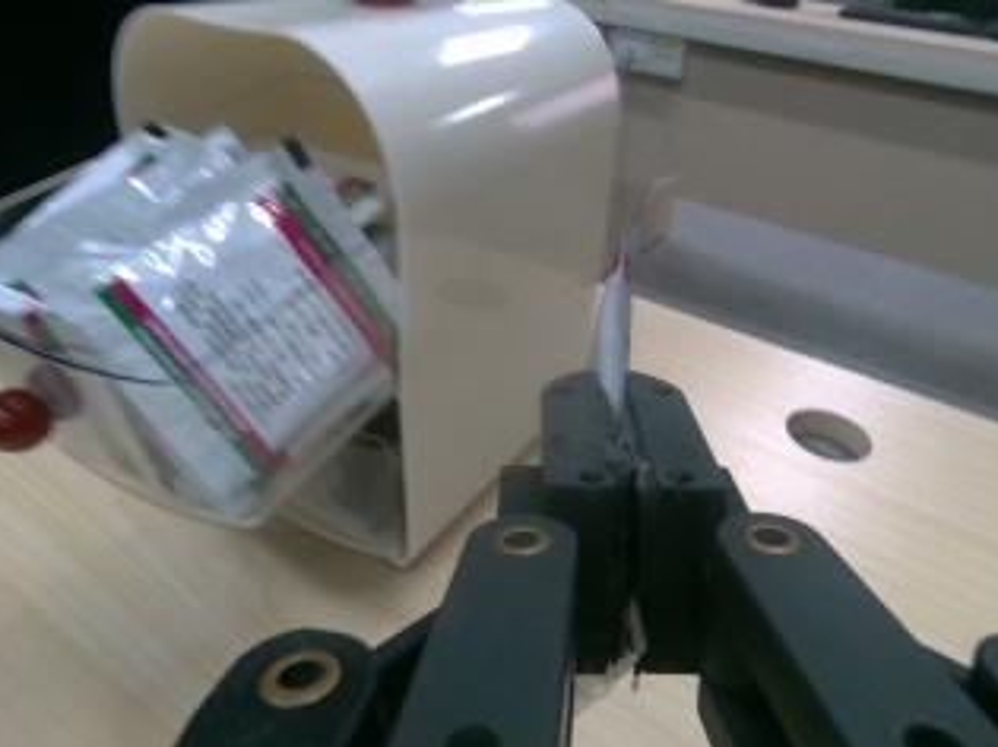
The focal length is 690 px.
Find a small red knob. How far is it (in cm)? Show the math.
Location: (17, 413)
Opposite edges: (15, 390), (15, 451)
Size in the image = 451 - 390 = 61 px
Actual size ≈ 1.6 cm
Depth = focal length · actual size / size in the image = 690 · 1.6 / 61 = 18.1 cm
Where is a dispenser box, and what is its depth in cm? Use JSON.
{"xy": [445, 99], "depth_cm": 20.9}
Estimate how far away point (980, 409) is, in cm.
149.9
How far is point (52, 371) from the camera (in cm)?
16.9
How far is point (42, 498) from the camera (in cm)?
31.7
